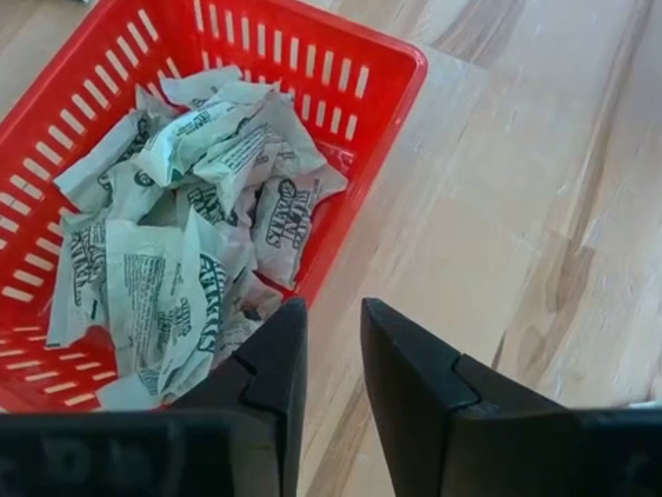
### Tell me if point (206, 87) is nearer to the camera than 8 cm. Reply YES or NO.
NO.

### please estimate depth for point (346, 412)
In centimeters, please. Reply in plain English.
Roughly 17.0 cm from the viewpoint.

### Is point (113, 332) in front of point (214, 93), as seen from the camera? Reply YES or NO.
YES.

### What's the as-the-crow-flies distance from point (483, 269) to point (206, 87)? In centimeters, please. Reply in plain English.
Best guess: 13.5 cm.

